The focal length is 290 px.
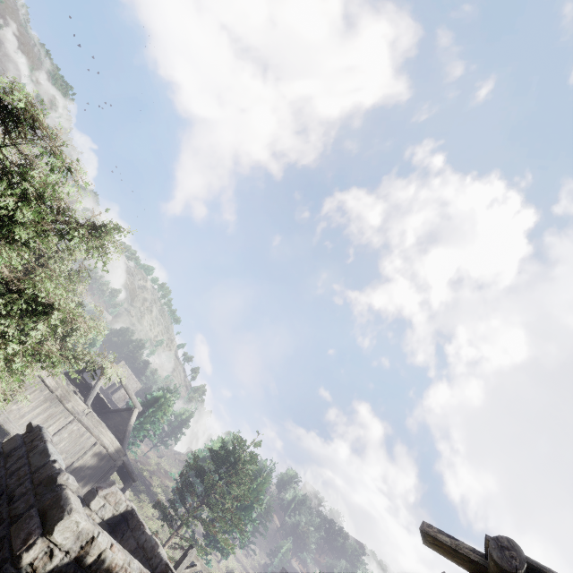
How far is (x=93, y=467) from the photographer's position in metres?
19.4

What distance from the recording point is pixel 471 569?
3.57 m

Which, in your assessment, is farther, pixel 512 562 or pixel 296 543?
pixel 296 543

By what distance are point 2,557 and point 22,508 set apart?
0.82m

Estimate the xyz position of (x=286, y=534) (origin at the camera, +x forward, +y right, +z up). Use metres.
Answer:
(72.06, 0.11, -62.49)

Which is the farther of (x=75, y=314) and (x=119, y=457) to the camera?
(x=119, y=457)

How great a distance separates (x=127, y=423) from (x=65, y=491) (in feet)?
73.2

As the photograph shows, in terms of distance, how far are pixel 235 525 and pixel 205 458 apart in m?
18.1

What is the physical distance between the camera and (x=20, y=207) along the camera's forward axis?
434 centimetres

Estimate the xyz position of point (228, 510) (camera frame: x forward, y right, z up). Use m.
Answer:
(18.91, -3.81, -14.80)

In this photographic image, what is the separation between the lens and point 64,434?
18203 millimetres

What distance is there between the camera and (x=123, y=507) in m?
10.6

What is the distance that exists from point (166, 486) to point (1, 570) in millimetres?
54639

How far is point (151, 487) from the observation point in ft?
133

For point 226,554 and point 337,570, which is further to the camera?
point 337,570

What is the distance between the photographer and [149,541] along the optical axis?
9.51m

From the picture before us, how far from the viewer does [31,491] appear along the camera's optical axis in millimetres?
5500

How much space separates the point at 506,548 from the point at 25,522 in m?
7.04

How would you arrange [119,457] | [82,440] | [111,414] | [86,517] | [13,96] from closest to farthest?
[13,96], [86,517], [82,440], [119,457], [111,414]

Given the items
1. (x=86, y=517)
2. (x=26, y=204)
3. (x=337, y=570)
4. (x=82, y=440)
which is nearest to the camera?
(x=26, y=204)

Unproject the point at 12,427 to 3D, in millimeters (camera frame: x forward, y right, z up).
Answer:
(16391, -15699, -8067)

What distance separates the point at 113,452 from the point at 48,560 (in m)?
19.1

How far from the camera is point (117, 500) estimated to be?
1044cm
